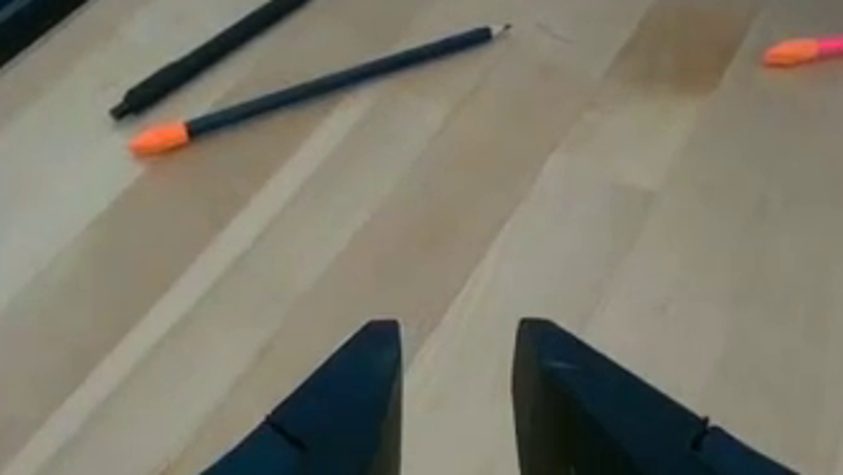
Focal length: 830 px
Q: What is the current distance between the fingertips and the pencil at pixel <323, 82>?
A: About 11.1 in
